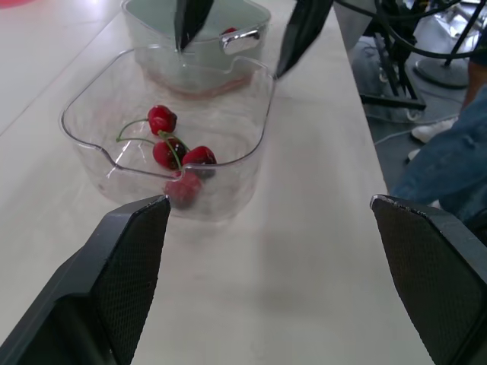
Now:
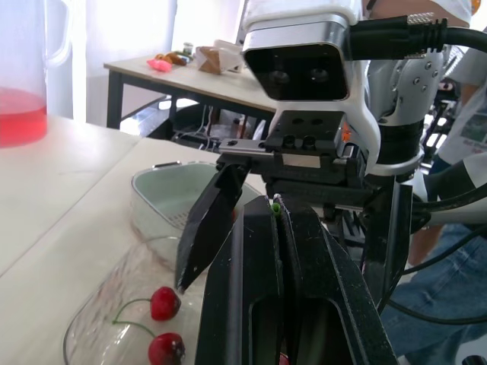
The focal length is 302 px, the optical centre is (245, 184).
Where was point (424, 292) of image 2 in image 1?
[467, 136]
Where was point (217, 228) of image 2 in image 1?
out of view
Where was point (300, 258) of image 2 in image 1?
on the gripper
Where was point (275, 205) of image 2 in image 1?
on the gripper
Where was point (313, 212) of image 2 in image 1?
on the gripper
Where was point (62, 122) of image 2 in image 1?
out of view
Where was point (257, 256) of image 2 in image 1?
on the gripper
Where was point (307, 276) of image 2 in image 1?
on the gripper
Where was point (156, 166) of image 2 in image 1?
out of view
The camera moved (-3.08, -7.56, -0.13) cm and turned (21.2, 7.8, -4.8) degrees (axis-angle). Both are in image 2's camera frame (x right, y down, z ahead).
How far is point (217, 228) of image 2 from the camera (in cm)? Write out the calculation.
Match in image 1: out of view, so can't triangulate
Depth ~ 14.4 cm
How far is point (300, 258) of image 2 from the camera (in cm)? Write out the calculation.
Match in image 1: it moves with the camera, so can't triangulate
Depth ~ 6.3 cm
